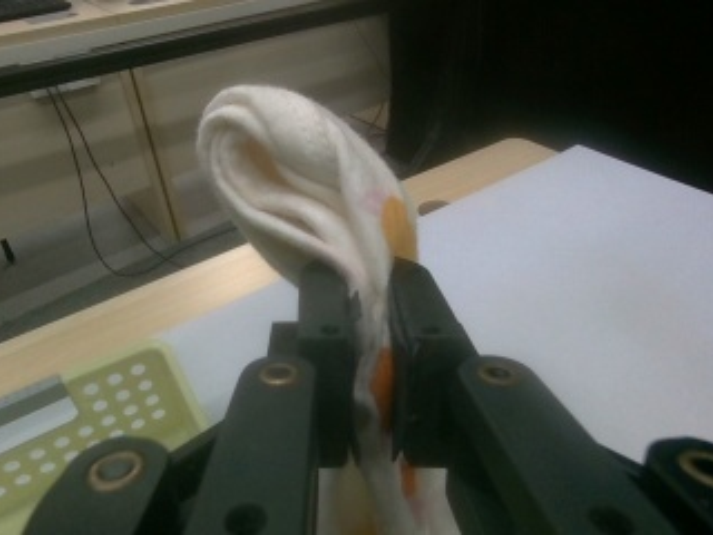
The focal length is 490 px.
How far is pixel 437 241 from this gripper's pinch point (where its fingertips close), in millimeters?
420

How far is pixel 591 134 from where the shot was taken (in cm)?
112.3

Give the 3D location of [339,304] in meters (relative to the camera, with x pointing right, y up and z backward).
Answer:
(-0.003, -0.007, -0.089)

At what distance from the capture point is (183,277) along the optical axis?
1.654 ft

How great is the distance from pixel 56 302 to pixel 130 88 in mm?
659

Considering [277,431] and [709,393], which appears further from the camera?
[709,393]

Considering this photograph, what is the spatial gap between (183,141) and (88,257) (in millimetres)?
503

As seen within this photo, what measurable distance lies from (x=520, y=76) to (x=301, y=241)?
1348 mm

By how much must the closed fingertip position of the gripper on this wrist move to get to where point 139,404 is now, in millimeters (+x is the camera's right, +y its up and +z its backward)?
(-146, -85, -200)

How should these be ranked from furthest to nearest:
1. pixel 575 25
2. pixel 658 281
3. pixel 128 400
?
pixel 575 25 → pixel 658 281 → pixel 128 400

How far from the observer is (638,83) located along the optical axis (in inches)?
39.26

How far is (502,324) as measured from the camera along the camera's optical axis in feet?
1.416

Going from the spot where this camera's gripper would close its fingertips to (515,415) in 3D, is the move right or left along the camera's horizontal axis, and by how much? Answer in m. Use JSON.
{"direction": "right", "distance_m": 0.021}

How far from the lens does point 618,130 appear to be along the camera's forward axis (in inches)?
41.65

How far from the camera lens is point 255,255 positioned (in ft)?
1.755

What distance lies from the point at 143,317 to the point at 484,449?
0.454 metres

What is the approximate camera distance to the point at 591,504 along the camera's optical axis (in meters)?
0.051

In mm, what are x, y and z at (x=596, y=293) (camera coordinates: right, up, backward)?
(219, -24, -464)

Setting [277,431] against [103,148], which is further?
[103,148]

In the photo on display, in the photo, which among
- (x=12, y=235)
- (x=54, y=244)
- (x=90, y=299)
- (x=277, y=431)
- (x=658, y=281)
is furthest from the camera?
(x=54, y=244)

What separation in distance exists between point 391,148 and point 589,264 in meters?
1.371

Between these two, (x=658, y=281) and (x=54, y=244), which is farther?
(x=54, y=244)

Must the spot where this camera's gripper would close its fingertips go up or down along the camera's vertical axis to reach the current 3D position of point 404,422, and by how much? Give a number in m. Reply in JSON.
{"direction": "down", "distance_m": 0.019}

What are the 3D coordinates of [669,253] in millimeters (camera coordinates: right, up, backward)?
(312, 15, -512)

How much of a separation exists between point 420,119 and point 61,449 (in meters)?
1.526

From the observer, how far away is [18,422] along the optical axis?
29.8 cm

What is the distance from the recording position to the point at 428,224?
548 mm
